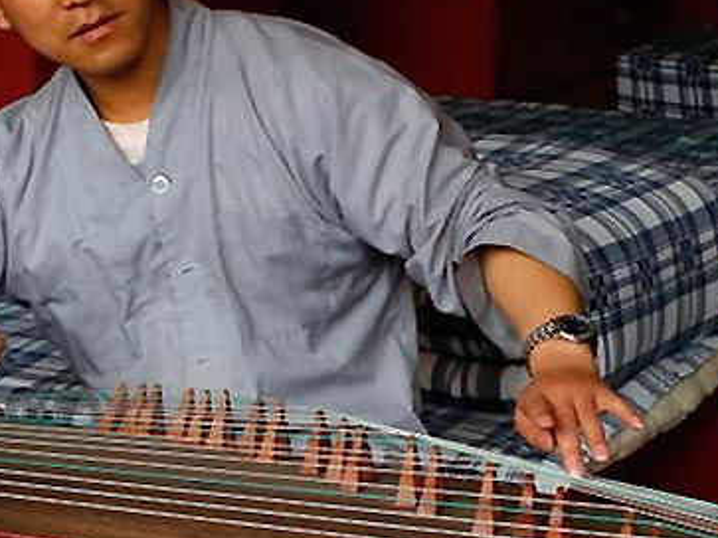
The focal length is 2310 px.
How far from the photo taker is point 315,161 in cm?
235

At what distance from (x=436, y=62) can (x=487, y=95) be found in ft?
0.59

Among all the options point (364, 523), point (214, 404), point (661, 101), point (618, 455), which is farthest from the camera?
point (661, 101)

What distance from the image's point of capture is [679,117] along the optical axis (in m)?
5.44

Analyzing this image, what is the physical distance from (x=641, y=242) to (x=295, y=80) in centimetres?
77

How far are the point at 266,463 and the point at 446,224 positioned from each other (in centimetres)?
44

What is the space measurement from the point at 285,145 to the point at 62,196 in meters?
0.24

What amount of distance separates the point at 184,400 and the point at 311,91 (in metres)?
0.36

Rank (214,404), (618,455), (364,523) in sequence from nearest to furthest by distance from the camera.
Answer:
(364,523) < (214,404) < (618,455)

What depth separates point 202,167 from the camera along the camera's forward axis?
234 cm

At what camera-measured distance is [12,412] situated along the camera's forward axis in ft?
7.02

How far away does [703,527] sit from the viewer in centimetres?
179

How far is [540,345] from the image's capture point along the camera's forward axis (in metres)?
2.11

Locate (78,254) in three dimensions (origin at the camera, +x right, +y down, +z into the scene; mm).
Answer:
(-285, -15, 2373)

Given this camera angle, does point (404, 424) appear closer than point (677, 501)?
No

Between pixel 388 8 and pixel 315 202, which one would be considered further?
pixel 388 8

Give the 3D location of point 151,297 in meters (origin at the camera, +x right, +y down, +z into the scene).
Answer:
(-0.21, 0.03, 2.37)

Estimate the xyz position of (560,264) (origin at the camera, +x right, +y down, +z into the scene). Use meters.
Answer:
(0.20, 0.00, 2.24)

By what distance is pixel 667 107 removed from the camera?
220 inches

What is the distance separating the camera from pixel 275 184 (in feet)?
7.68

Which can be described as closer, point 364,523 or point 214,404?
point 364,523

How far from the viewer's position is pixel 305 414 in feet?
7.05

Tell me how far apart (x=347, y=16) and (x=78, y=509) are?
171 inches
